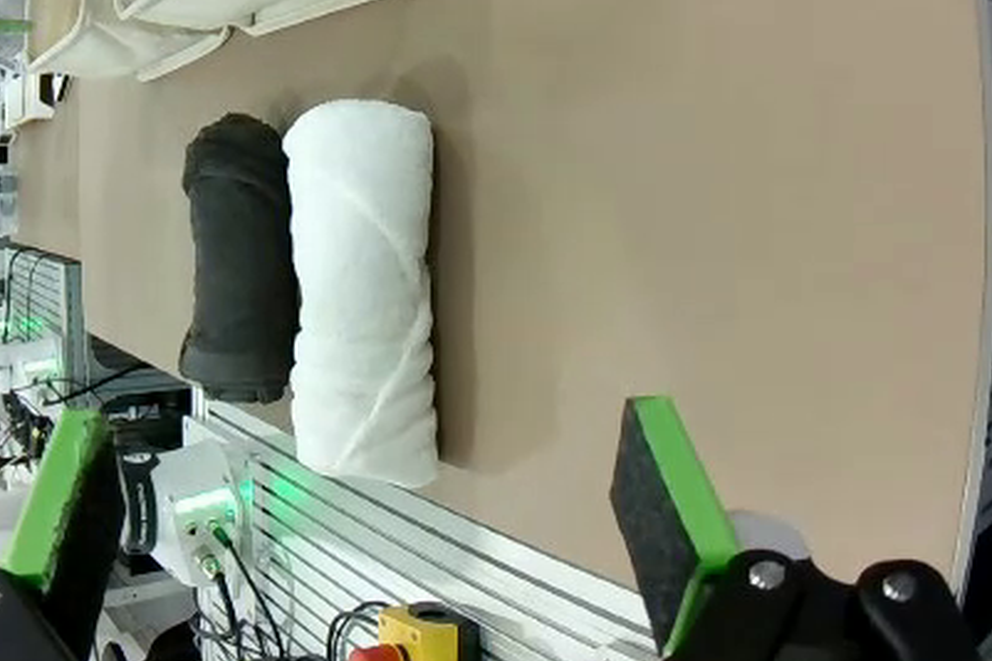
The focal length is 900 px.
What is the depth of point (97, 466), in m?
0.14
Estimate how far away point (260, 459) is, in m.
1.07
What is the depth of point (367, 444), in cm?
46.5
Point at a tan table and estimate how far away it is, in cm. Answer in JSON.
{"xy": [701, 85], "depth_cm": 36.0}
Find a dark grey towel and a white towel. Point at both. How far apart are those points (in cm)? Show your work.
Dark grey towel: pixel (236, 261), depth ≈ 62.9 cm
White towel: pixel (367, 295), depth ≈ 47.6 cm
Difference across the image ≈ 9.6 cm
Depth difference = 62.9 - 47.6 = 15.3 cm
Distance = sqrt(difference across the image^2 + depth difference^2) = sqrt(9.6^2 + 15.3^2) = 18.1 cm
